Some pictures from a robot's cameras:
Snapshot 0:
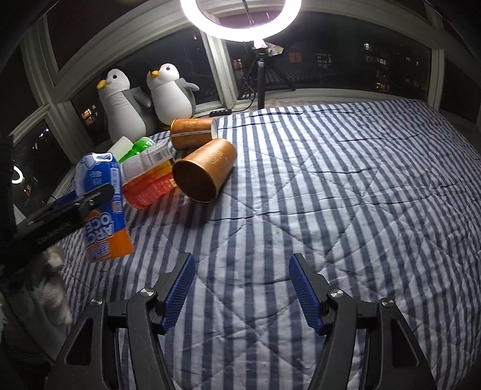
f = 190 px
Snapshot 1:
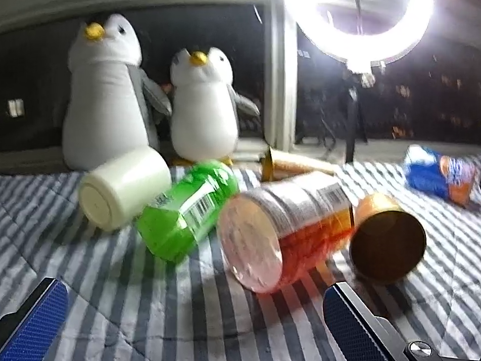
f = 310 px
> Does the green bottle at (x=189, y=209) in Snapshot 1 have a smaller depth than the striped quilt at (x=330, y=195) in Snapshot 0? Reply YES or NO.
NO
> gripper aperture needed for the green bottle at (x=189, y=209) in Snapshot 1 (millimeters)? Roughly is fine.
56 mm
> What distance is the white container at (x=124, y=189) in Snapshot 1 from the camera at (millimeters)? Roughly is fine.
330 mm
